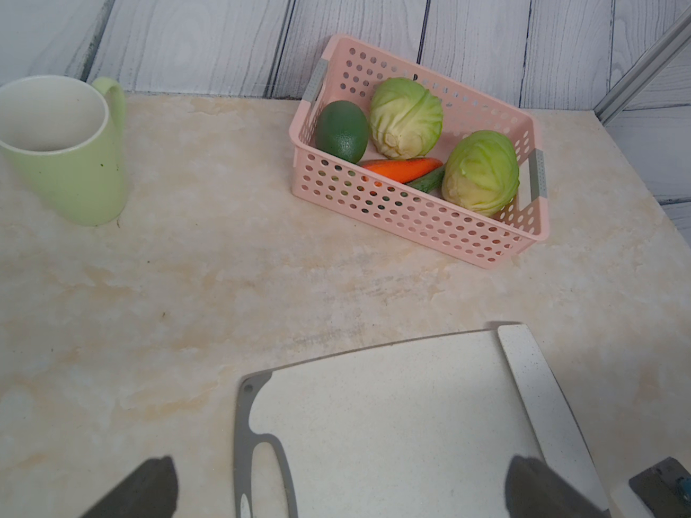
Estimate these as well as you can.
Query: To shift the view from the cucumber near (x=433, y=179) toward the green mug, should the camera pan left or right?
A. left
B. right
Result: A
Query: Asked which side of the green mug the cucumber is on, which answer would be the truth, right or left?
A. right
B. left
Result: A
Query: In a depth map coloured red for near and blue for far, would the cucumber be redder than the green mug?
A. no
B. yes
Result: A
